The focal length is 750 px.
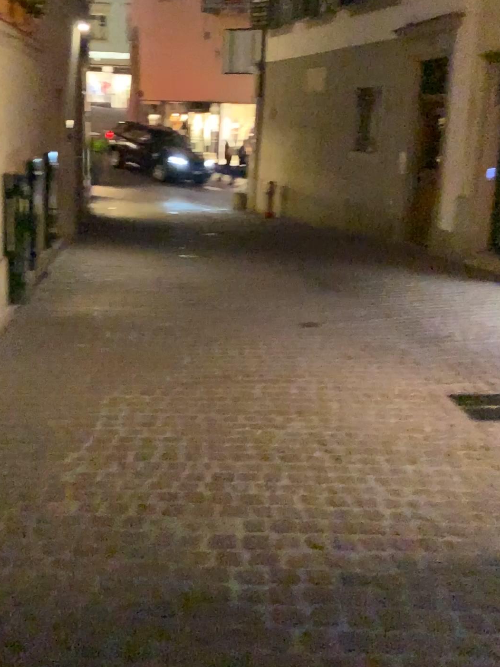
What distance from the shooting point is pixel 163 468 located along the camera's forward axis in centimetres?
335

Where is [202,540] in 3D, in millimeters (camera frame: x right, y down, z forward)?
(-173, 743, 2781)

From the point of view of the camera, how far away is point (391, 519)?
304 centimetres

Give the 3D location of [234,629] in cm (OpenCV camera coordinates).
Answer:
(-5, 87, 229)

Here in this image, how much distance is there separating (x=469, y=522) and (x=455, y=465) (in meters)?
0.58

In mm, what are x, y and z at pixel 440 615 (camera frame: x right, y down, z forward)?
(589, 867, 2421)

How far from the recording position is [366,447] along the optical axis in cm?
375

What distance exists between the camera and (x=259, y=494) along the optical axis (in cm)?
318

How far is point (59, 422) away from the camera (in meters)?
3.80

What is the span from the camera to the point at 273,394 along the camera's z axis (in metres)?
4.44

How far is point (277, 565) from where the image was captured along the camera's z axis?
266 cm

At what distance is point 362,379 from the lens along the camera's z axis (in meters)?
4.81

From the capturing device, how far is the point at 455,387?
4.80 metres
